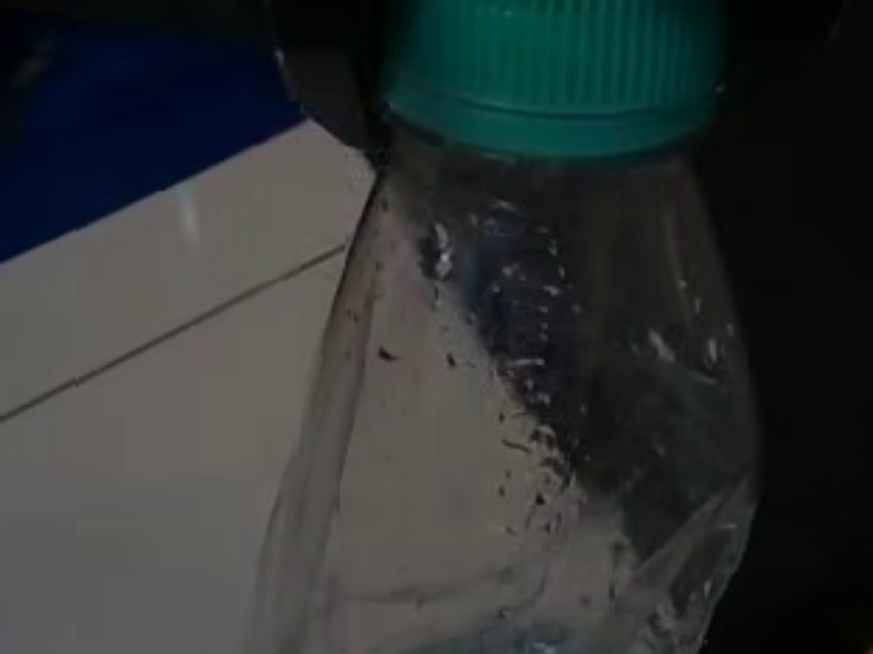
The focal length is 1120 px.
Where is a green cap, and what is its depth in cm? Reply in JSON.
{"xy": [557, 9], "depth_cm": 8.0}
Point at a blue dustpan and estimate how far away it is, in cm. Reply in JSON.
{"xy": [43, 68], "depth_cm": 77.6}
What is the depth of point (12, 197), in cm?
72.3
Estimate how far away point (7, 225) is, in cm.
71.2
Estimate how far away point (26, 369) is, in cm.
66.5
